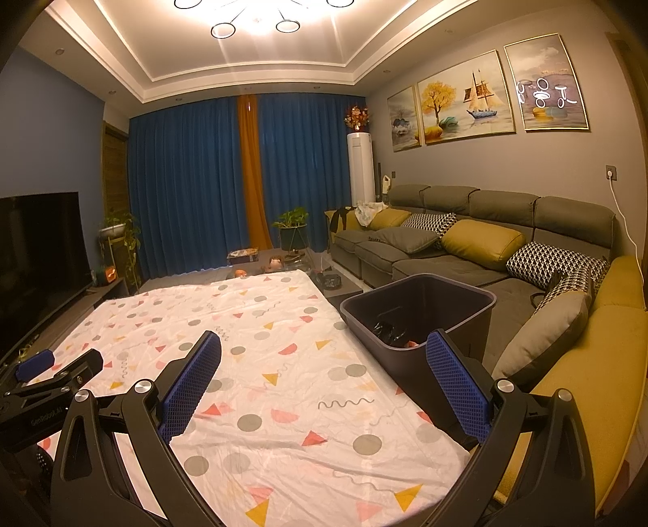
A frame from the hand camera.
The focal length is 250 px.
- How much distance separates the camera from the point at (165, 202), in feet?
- 9.3 feet
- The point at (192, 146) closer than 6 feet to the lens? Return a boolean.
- False
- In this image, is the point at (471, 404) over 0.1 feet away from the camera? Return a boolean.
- True
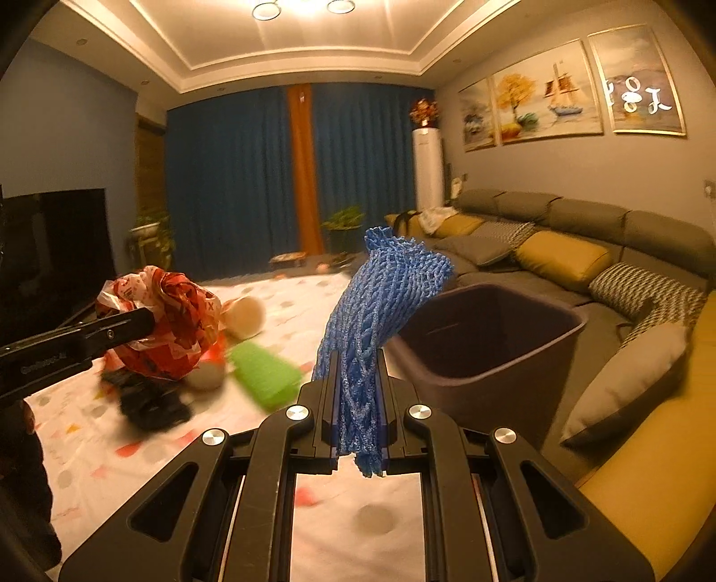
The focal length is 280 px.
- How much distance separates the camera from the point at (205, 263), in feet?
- 10.2 feet
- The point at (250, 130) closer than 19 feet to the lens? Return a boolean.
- True
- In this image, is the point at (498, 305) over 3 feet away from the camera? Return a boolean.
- False
